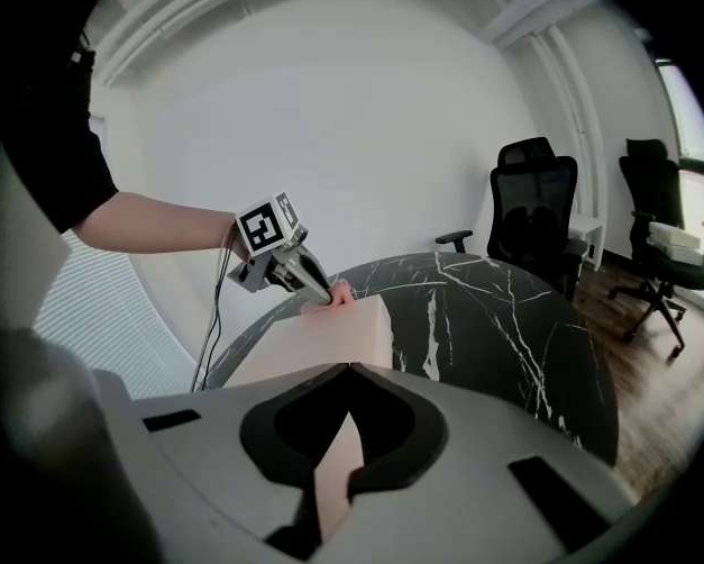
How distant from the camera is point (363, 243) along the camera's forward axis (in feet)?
2.938

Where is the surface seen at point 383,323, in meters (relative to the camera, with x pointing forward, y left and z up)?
(0.243, -0.046, -0.060)

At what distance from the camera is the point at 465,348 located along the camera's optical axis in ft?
0.620

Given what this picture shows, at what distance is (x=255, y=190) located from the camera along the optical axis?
74.3 cm

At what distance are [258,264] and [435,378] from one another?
10.84 inches

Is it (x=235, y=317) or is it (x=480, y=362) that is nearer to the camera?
(x=480, y=362)

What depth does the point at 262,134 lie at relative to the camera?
640mm

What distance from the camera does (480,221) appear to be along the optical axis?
91.0cm

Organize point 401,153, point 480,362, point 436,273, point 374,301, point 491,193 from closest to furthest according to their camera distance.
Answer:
point 480,362, point 374,301, point 436,273, point 401,153, point 491,193

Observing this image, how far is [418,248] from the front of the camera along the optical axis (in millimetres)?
935

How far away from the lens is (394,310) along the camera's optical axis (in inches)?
12.90

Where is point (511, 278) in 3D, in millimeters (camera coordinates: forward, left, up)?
(250, -303, 7)

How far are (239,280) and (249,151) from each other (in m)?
0.864

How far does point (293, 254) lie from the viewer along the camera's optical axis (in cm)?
26.4

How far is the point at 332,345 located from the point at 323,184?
80.9 cm

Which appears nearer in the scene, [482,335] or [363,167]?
[482,335]

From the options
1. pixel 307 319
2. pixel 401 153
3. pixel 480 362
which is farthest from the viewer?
pixel 401 153

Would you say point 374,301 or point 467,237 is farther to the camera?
point 467,237

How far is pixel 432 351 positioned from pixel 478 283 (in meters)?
0.179

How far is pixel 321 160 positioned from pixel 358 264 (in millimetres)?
580

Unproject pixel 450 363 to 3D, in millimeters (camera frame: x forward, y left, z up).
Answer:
(182, -123, -102)

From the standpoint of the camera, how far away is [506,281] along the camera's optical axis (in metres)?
0.250

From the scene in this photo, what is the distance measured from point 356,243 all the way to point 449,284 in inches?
24.98
